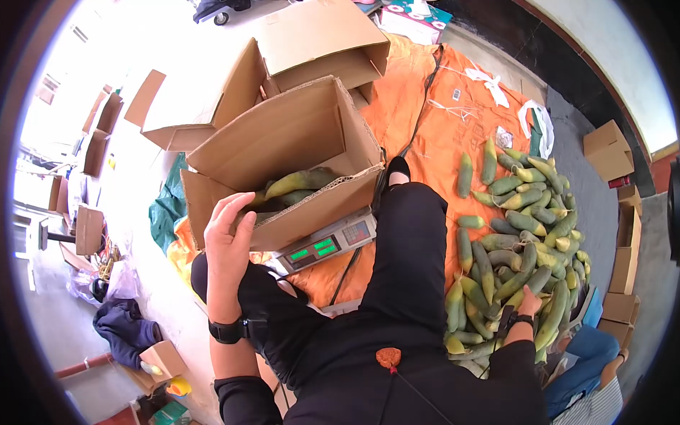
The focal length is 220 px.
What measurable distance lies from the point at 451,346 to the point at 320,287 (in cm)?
49.9

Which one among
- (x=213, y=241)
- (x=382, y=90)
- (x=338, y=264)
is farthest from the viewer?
(x=382, y=90)

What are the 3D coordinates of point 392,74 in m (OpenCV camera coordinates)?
(0.231, -0.630, 0.847)

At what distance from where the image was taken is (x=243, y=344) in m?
0.267

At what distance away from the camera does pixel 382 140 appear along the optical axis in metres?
0.799

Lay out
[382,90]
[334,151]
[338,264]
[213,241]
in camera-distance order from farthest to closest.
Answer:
[382,90] > [338,264] > [334,151] > [213,241]

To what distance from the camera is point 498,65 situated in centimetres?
88.5

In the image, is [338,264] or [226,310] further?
[338,264]

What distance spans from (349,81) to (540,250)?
0.895 metres

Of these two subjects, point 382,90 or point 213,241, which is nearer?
point 213,241

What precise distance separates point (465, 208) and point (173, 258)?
4.240ft

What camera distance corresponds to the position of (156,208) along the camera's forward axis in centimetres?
77.4

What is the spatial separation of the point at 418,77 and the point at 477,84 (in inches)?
13.91

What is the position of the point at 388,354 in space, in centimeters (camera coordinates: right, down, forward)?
(6.6, 19.9, 25.7)

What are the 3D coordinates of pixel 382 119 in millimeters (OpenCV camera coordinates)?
(163, -366, 800)

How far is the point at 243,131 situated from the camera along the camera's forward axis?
372 millimetres

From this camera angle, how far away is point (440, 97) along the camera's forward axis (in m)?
0.835

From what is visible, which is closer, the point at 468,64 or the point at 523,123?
the point at 523,123

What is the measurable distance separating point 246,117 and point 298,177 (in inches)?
8.99

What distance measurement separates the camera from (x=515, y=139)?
78.9 centimetres

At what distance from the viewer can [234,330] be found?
0.260m

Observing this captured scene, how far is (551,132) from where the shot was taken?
731mm

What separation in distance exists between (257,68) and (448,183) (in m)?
0.812
